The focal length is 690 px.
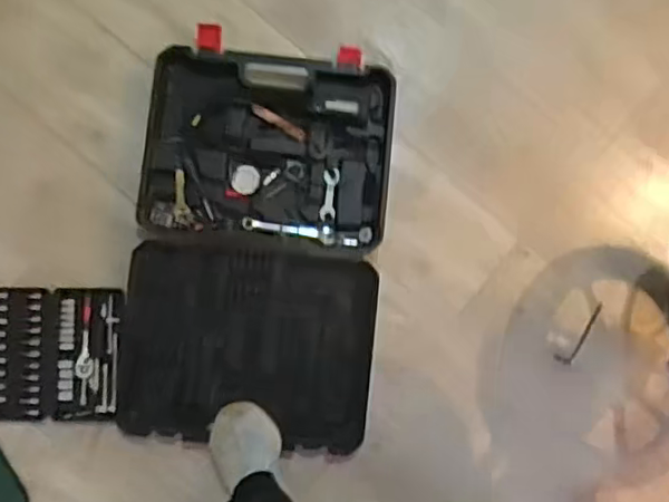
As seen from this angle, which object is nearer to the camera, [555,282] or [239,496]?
[239,496]

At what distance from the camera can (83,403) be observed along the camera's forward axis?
1.156 metres

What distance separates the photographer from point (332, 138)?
1.177 meters

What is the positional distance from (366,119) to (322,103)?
0.259 ft

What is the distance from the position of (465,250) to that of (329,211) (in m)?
0.247

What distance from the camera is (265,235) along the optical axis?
1158 millimetres

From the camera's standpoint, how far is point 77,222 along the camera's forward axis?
1172mm

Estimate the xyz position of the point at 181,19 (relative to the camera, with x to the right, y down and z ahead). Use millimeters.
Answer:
(-261, -393, 1173)

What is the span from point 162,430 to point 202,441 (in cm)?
7.0

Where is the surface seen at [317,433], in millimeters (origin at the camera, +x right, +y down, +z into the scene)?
(-29, 304, 1149)

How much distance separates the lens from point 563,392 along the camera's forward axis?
1.234m

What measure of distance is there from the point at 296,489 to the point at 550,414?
18.53 inches

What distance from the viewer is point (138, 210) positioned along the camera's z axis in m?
1.165

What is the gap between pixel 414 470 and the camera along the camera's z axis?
3.888ft

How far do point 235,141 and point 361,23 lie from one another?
11.79 inches

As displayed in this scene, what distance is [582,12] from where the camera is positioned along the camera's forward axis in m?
1.152

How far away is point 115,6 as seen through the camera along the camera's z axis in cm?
119.8

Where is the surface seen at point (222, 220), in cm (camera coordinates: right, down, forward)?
(-19.1, -5.2, 117.7)

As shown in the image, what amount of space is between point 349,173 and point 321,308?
0.769 ft

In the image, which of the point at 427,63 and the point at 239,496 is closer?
the point at 239,496
